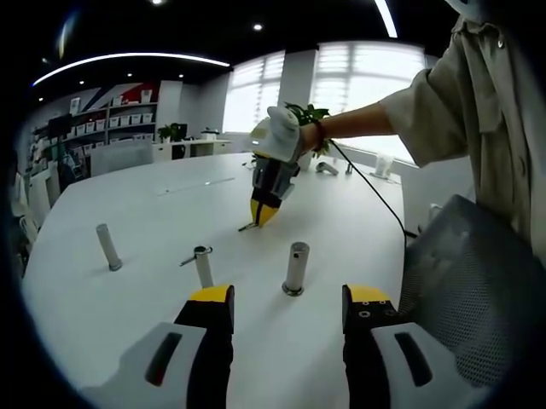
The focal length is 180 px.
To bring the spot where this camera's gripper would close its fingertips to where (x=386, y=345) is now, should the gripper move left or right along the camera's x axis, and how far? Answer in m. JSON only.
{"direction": "right", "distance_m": 0.035}

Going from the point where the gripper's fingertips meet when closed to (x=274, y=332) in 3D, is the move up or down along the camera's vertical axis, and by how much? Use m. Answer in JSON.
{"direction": "down", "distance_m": 0.064}

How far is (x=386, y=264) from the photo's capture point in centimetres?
26.2

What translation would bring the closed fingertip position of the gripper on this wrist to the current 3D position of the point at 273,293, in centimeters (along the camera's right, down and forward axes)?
(-1.8, 4.2, 8.0)

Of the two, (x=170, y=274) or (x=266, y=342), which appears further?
(x=170, y=274)

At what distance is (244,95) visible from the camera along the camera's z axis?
3.317 m

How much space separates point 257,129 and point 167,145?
287.9cm

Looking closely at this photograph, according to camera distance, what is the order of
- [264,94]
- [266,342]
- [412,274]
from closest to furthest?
1. [266,342]
2. [412,274]
3. [264,94]

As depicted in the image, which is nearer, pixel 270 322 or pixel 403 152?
pixel 270 322

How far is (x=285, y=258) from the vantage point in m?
0.261

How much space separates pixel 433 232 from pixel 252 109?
3.793 meters

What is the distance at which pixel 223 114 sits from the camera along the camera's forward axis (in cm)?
379.6

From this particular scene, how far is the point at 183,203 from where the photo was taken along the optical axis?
39.0cm

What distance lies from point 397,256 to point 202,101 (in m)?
5.694

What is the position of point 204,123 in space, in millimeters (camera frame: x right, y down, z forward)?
(-2283, -2385, 4320)

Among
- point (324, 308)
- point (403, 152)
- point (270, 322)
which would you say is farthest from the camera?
point (403, 152)

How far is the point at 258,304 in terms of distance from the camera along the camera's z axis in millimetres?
177

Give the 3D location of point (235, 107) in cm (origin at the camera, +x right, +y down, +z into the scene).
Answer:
(-112.4, -227.0, 354.3)

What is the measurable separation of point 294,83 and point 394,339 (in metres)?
3.258

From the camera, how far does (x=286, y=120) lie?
0.694 ft

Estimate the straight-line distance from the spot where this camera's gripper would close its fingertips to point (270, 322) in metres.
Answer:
0.074

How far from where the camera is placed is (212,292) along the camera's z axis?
0.293ft

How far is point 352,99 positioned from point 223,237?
8.588ft

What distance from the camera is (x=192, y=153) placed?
11.375 feet

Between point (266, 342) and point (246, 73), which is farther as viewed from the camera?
point (246, 73)

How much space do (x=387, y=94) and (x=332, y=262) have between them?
254.4 cm

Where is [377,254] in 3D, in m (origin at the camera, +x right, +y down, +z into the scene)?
(0.167, 0.085, 0.290)
